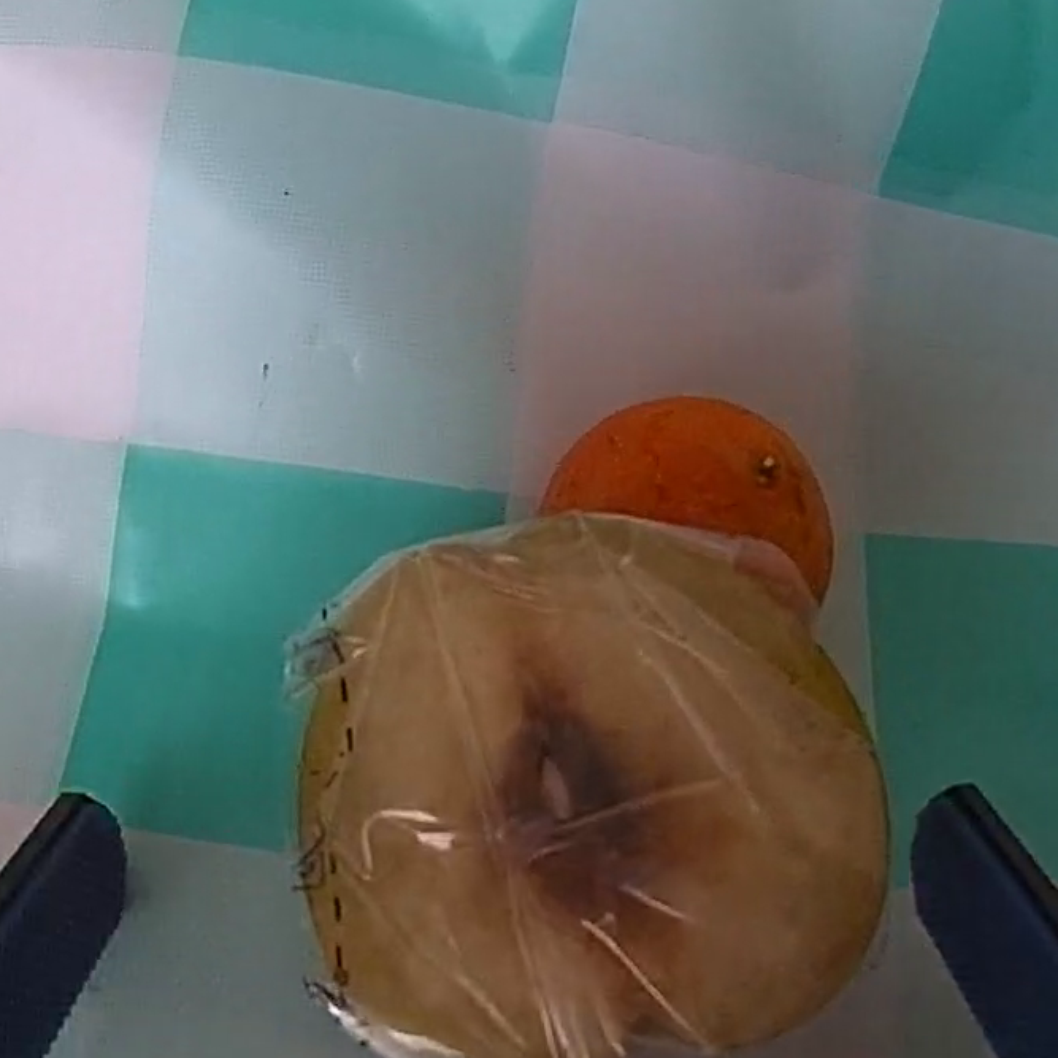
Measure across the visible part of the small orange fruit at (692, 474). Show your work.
Actual span ≈ 3.3 cm
Edge pixels: (578, 439), (828, 517)
Span in the image = sqrt((828 - 578)^2 + (517 - 439)^2) = 262 px
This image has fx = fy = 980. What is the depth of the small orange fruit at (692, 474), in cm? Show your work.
Depth = focal length * actual span / span in the image = 980 * 3.3 / 262 = 12.3 cm
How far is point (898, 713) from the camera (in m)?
0.135
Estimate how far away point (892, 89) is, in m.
0.136
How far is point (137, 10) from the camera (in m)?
0.118
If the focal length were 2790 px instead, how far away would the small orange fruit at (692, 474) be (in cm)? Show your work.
Depth = focal length * actual span / span in the image = 2790 * 3.3 / 262 = 35.1 cm
